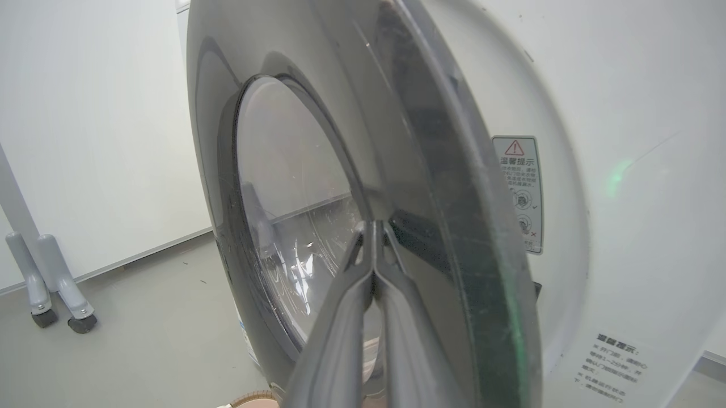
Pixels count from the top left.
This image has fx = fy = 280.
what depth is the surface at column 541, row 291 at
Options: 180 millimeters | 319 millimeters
180 millimeters
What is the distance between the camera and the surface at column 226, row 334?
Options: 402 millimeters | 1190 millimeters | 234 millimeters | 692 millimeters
692 millimeters
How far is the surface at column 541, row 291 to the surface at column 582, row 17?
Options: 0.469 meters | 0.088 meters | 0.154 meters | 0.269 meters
0.154 meters
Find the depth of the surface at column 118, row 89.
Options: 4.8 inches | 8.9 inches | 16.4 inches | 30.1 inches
30.1 inches
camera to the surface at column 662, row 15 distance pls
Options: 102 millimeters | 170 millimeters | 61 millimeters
102 millimeters
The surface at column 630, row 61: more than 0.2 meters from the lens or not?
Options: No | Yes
No
